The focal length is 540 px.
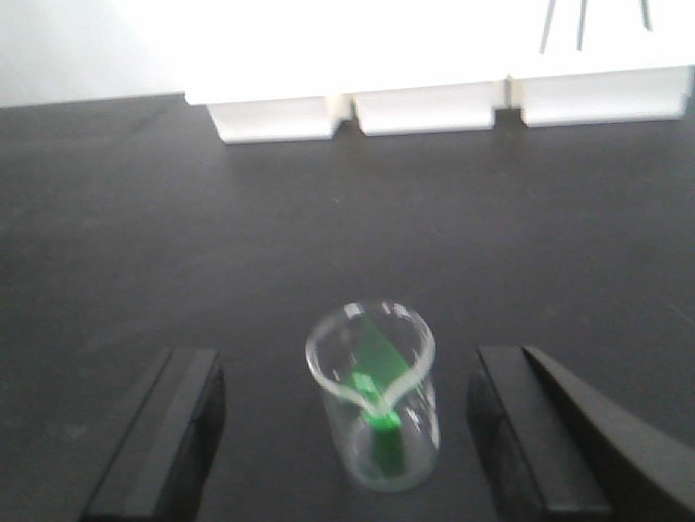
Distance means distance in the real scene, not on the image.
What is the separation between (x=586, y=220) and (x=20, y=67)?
906 mm

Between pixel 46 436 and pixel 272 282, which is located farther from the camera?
pixel 272 282

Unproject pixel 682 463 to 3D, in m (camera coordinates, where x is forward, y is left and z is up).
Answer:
(0.081, -0.051, -0.033)

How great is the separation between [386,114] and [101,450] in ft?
1.593

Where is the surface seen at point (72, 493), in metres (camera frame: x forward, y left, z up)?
(0.070, 0.036, -0.032)

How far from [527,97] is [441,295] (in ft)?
0.839

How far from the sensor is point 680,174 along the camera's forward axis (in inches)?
15.65

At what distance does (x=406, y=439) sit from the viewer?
206 mm

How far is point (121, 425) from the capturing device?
0.287ft

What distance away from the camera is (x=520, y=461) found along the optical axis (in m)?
0.085

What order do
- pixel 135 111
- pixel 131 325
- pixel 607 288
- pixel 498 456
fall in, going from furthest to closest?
pixel 135 111
pixel 131 325
pixel 607 288
pixel 498 456

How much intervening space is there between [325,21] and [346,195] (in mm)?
345

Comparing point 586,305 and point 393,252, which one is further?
point 393,252

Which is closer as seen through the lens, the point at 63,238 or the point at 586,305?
the point at 586,305

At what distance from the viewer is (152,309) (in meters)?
0.360

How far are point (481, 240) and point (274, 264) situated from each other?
14.6 centimetres

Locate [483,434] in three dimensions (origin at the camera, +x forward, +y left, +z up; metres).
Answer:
(0.102, -0.026, -0.036)

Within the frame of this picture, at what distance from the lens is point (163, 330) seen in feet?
1.111

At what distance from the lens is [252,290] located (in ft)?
1.180

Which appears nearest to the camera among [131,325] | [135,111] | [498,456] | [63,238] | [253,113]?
[498,456]

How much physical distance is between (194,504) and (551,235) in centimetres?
32.5

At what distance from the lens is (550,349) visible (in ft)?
0.900

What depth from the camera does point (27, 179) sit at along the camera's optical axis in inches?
23.93
